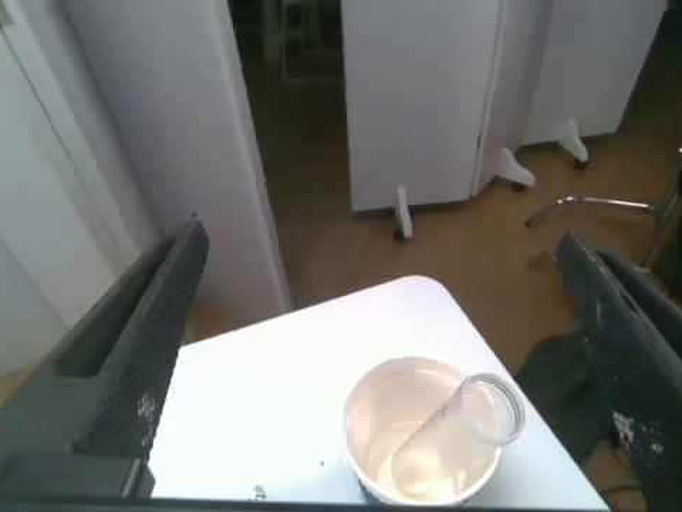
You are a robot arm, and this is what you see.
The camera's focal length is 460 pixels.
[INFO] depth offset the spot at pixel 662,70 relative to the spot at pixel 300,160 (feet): 1.2
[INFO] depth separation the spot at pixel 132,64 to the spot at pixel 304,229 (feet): 2.3
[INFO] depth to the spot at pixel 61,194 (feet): 2.3
